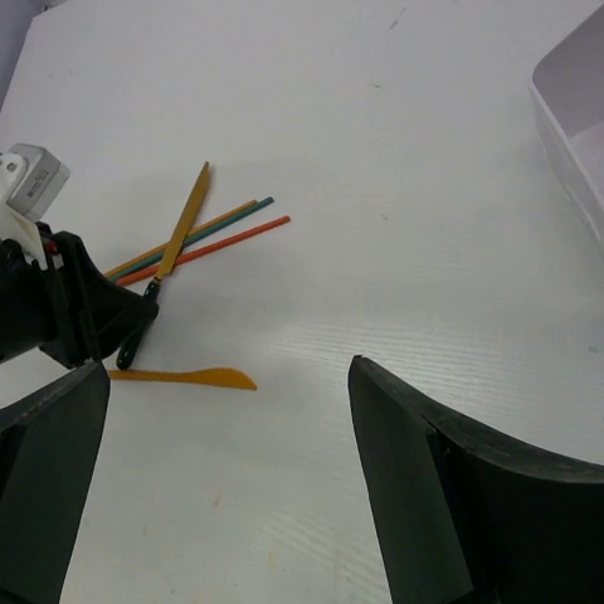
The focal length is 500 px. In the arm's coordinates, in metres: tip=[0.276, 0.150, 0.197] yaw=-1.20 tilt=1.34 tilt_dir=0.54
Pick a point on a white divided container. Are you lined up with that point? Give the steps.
White divided container: pixel (588, 84)
Spot straight below the gripper: (421, 438)
Offset right in the picture ≈ 0.119 m
Offset up in the picture ≈ 0.144 m
Picture right, in the arm's axes = (cos(yaw), sin(yaw)) = (cos(-1.20), sin(-1.20)) = (0.362, -0.932)
Picture up, in the arm's axes = (-sin(yaw), cos(yaw)) = (0.932, 0.362)
Move = offset right × picture right + offset up × picture up = 0.119 × (0.362, -0.932) + 0.144 × (0.932, 0.362) = (0.177, -0.059) m
New position = tip + move = (0.276, 0.150) + (0.177, -0.059) = (0.453, 0.091) m
Length of the move = √(0.177² + (-0.059)²) = 0.187 m
Lined up (within 0.02 m)? 0.187 ≥ 0.02, so no
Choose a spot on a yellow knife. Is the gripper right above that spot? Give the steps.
Yellow knife: pixel (199, 191)
Spot straight below the gripper: (421, 438)
Offset right in the picture ≈ -0.154 m
Offset up in the picture ≈ 0.223 m
Picture right, in the arm's axes = (cos(yaw), sin(yaw)) = (cos(-1.20), sin(-1.20)) = (0.362, -0.932)
Picture up, in the arm's axes = (-sin(yaw), cos(yaw)) = (0.932, 0.362)
Move = offset right × picture right + offset up × picture up = -0.154 × (0.362, -0.932) + 0.223 × (0.932, 0.362) = (0.152, 0.224) m
New position = tip + move = (0.276, 0.150) + (0.152, 0.224) = (0.428, 0.374) m
Length of the move = √(0.152² + 0.224²) = 0.271 m
Lined up (within 0.02 m)? 0.271 ≥ 0.02, so no
